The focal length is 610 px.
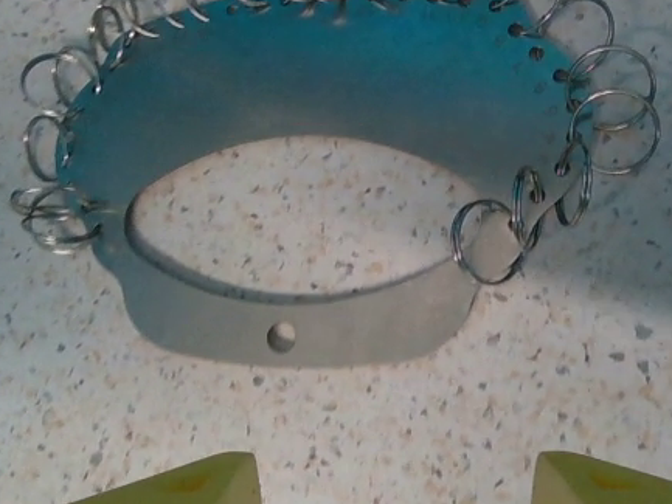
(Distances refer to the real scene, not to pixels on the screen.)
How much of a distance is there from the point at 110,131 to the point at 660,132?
0.171 m

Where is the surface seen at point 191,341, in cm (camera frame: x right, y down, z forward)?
(-4.5, 2.8, 19.4)

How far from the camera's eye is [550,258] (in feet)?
0.529

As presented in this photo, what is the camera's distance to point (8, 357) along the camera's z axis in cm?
21.9

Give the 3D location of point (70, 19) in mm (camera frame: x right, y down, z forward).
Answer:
(-97, -86, 231)

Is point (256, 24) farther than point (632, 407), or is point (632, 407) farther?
point (256, 24)

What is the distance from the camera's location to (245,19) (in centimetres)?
20.2

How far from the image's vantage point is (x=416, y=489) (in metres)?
0.166

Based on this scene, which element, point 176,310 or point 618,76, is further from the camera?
point 176,310

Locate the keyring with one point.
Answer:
[353, 81]

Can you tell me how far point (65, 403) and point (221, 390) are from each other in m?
0.058

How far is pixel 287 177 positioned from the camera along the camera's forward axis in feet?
0.629

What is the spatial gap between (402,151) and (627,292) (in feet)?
0.244

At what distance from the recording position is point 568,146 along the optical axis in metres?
0.162

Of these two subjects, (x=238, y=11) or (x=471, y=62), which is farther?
(x=238, y=11)

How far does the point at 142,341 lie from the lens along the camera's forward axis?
202mm

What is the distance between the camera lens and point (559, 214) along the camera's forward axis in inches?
6.28

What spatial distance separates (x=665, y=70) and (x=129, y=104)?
0.167 m
